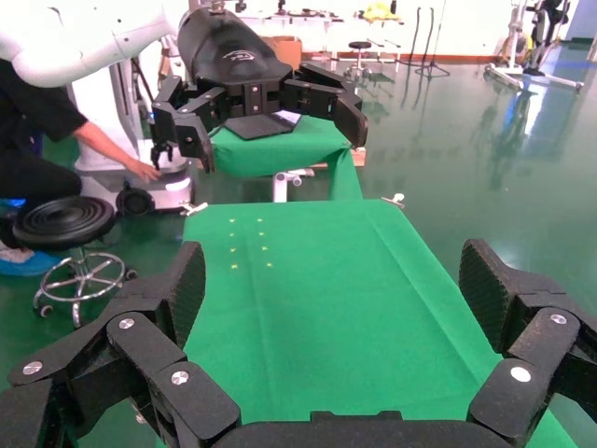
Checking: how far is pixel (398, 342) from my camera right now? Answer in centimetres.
about 68.1 centimetres

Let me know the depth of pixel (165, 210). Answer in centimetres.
about 198.7 centimetres

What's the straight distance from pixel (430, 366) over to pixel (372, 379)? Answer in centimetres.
about 9.9 centimetres

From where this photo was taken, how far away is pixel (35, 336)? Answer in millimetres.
about 1333 millimetres

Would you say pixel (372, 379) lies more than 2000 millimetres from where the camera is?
no

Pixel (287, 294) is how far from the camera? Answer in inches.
about 30.6 inches

